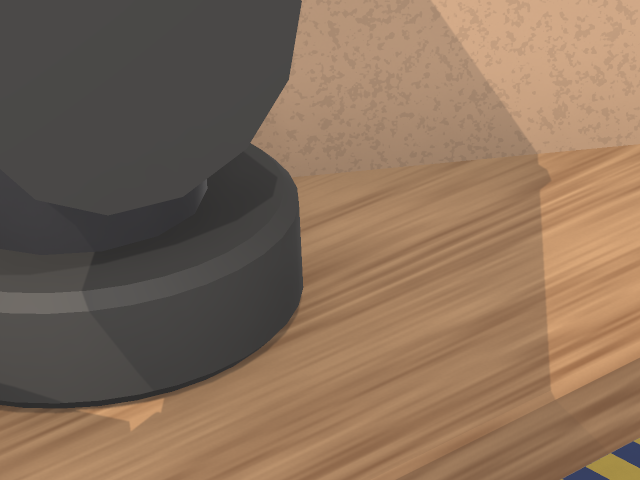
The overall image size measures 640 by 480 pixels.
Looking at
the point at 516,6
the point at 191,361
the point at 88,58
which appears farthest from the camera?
the point at 516,6

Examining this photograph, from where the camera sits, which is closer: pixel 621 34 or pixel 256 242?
pixel 256 242

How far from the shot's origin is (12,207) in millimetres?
589

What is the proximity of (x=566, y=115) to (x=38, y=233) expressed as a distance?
0.21m

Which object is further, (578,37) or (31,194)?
(578,37)

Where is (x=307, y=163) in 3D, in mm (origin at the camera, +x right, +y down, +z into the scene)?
(-4, -25, 714)

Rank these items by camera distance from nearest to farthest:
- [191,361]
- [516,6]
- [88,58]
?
[88,58] → [191,361] → [516,6]

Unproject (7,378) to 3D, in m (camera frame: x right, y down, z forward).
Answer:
(-0.083, 0.037, 0.581)

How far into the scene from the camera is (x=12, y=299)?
572 mm

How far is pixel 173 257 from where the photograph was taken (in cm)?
58.7

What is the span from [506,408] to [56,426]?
0.391 ft

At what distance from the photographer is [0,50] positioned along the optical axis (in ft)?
1.77

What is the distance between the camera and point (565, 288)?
63.7 centimetres

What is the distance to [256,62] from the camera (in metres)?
0.57

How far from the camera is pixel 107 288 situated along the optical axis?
57.3 cm

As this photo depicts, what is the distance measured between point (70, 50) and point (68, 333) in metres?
0.08

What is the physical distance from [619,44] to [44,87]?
234mm

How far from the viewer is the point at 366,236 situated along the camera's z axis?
0.67 metres

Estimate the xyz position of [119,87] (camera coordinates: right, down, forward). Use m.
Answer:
(-0.051, -0.039, 0.558)

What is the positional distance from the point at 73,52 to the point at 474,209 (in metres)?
0.18

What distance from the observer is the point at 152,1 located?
553mm

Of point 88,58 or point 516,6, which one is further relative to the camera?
point 516,6

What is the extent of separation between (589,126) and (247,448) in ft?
0.69
